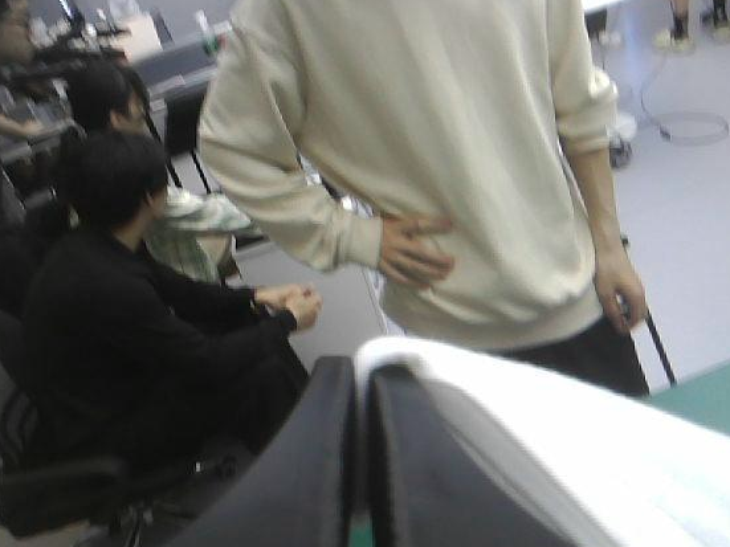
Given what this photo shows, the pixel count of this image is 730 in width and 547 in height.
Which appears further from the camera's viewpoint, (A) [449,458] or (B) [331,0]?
(B) [331,0]

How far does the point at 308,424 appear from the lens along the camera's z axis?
0.092m

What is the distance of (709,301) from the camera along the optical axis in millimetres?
2098

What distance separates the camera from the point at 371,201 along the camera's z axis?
0.844 m

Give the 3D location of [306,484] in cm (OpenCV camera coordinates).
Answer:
(-0.7, 2.4, 7.8)

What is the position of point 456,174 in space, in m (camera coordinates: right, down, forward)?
(0.111, -0.121, 0.792)

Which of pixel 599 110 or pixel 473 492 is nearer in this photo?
pixel 473 492

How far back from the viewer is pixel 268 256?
2261 mm

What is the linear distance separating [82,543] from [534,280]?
1.354 metres

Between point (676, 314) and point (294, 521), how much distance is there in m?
2.253

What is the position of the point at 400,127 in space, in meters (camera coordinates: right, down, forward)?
(0.042, -0.173, 0.767)

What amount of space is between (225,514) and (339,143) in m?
0.753

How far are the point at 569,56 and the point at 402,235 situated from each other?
319mm

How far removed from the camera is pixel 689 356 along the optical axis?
1.933 meters

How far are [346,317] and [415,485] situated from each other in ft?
7.188

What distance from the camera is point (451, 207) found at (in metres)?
0.825

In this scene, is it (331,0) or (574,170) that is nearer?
(331,0)

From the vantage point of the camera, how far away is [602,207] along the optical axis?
3.117 ft

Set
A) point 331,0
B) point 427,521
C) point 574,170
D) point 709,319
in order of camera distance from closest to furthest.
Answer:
point 427,521 → point 331,0 → point 574,170 → point 709,319

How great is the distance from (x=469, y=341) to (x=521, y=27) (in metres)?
0.432

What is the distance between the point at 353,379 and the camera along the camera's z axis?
4.23 inches

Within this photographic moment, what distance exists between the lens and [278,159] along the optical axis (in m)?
0.807

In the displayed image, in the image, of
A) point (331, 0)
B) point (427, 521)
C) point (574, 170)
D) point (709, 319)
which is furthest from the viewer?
point (709, 319)
